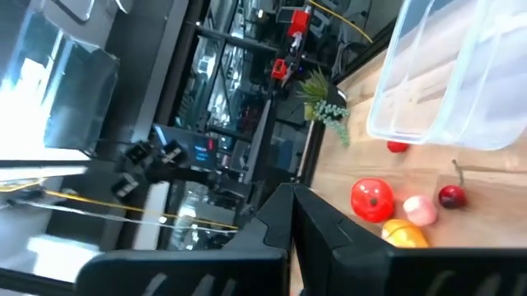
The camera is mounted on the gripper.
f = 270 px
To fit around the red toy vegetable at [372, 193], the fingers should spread 54 millimetres.
